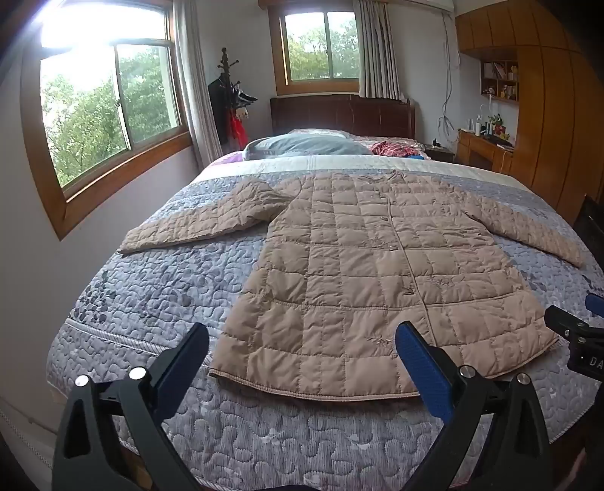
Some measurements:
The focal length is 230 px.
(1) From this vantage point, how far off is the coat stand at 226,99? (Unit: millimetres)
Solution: 1771 mm
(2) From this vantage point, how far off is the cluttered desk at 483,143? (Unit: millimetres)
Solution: 1704 mm
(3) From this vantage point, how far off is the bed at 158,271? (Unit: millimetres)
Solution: 366 mm
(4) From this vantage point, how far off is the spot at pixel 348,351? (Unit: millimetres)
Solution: 221 mm
